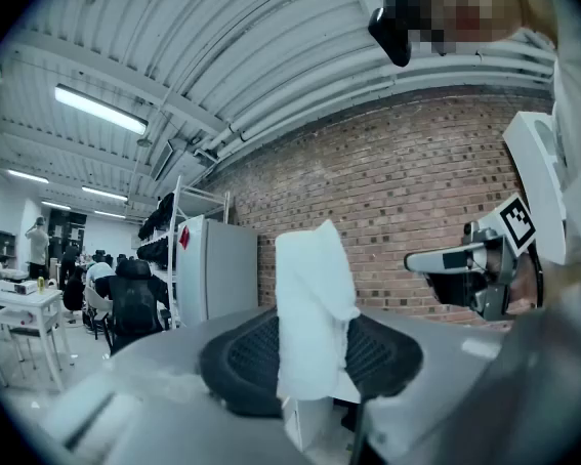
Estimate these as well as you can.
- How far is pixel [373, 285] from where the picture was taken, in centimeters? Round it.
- 88 cm
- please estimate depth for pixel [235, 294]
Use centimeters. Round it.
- 114 cm
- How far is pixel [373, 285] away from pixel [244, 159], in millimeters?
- 1903 mm
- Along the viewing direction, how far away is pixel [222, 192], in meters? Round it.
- 1.95 m
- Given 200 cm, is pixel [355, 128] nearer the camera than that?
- Yes
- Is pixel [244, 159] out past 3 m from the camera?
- No
